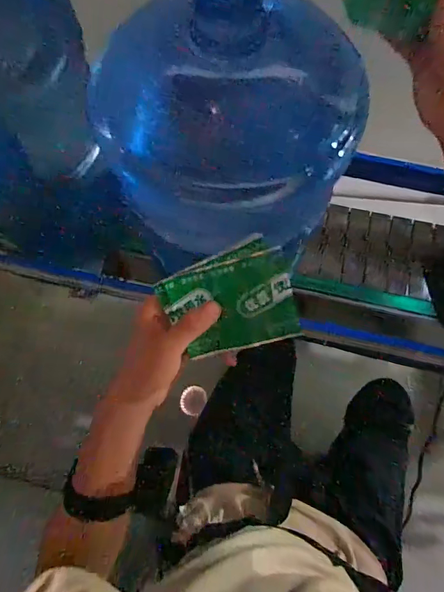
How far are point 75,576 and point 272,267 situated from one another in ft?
1.020

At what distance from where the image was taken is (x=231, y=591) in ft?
1.118

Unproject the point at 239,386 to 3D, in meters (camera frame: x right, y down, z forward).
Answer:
(0.032, 0.164, 0.702)

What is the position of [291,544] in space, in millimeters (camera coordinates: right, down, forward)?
(84, 301, 475)

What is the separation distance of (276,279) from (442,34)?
20.4cm

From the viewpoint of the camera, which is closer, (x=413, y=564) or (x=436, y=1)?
(x=436, y=1)

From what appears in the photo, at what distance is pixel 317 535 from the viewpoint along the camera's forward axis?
578mm

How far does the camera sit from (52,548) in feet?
1.171

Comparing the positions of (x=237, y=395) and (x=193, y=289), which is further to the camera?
(x=237, y=395)

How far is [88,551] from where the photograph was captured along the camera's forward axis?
1.253 ft

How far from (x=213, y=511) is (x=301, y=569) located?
0.652 ft

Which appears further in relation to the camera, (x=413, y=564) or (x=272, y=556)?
(x=413, y=564)

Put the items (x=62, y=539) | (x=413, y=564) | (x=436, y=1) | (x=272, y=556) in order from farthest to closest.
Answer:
(x=413, y=564) → (x=272, y=556) → (x=62, y=539) → (x=436, y=1)

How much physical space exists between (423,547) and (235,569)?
40.4 centimetres

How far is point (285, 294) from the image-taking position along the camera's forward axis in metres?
0.320

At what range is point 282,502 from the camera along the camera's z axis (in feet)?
1.924

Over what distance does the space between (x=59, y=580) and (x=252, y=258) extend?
1.021ft

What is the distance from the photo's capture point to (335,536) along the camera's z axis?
0.599 metres

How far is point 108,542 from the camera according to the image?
400 mm

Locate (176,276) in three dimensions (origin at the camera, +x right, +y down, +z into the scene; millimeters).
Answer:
(-37, -17, 318)

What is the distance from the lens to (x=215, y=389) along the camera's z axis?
702mm

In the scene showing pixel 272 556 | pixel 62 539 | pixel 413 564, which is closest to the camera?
pixel 62 539
